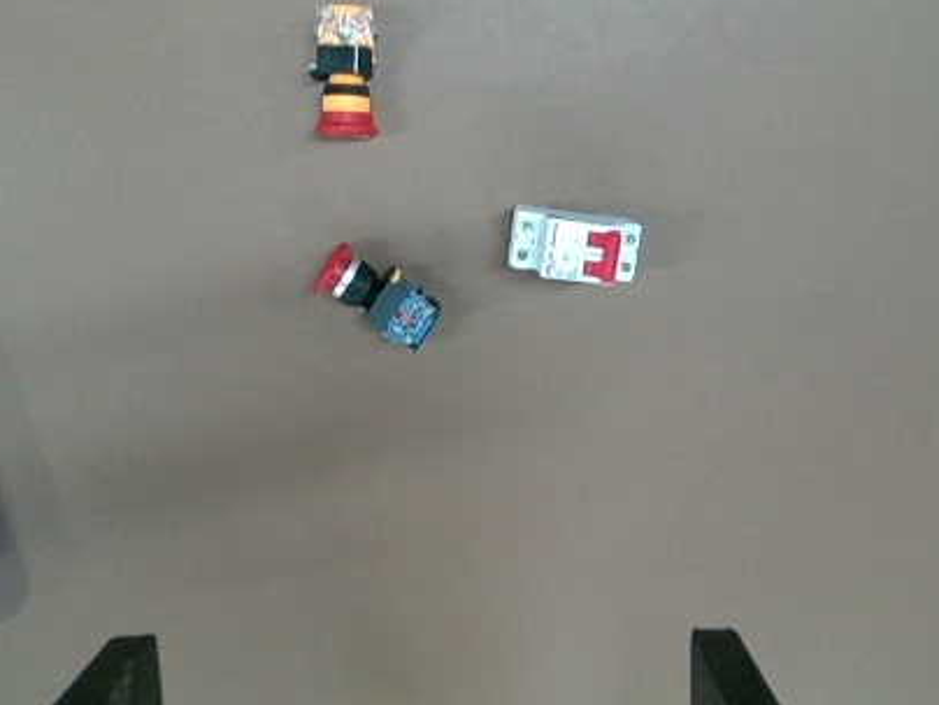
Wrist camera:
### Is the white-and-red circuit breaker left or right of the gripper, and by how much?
2.2 inches to the right.

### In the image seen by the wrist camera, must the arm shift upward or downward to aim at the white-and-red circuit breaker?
Up.

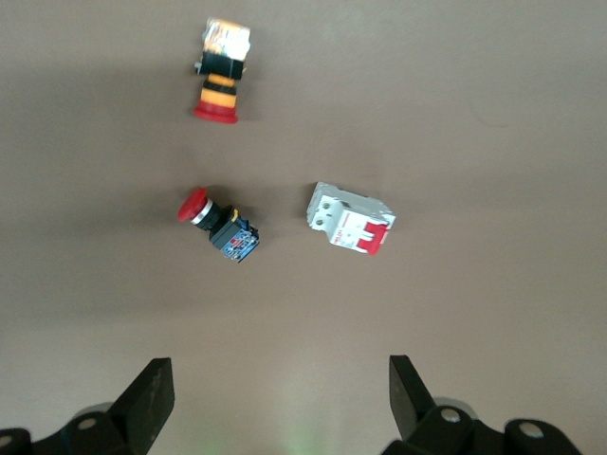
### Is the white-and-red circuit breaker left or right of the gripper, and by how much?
2.3 inches to the right.

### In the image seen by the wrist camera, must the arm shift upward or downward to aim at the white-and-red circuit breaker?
Up.

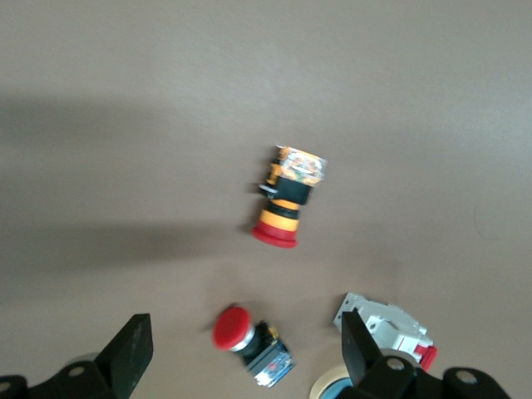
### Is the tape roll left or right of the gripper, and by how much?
3.5 inches to the right.

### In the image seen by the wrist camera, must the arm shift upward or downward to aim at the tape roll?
Down.

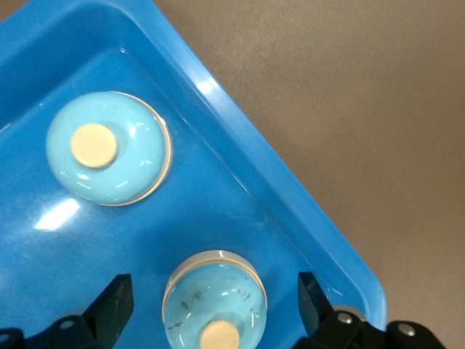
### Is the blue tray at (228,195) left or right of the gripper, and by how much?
0.3 inches to the right.

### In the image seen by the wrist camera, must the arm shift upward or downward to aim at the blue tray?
Up.

